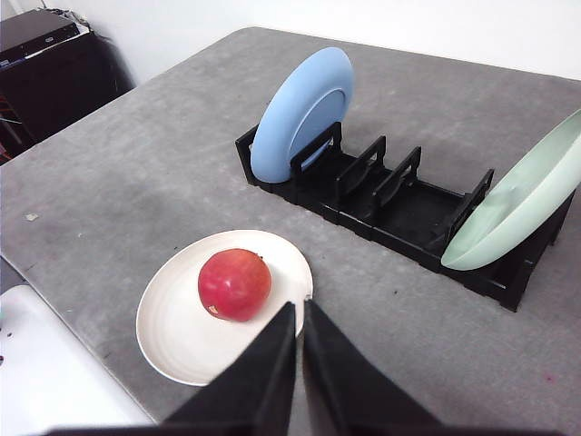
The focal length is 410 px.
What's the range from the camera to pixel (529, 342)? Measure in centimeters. 40.1 centimeters
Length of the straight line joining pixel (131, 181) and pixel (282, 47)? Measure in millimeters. 505 millimeters
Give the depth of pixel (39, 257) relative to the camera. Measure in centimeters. 59.2 centimeters
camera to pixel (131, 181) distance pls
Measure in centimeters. 69.0 centimeters
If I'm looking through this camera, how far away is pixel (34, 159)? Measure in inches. 30.9 inches
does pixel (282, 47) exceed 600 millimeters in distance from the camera Yes
